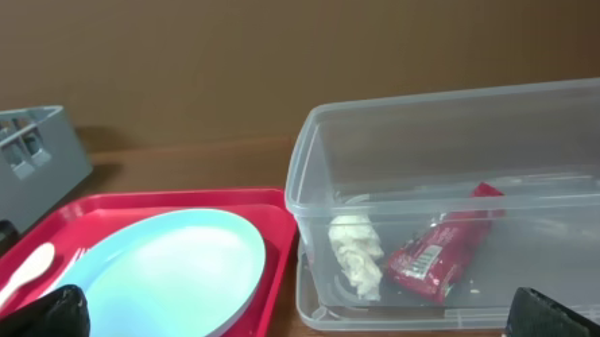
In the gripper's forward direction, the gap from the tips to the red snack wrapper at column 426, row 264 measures 156 mm.
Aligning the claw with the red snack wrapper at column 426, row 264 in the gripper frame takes 83 mm right and 117 mm down.
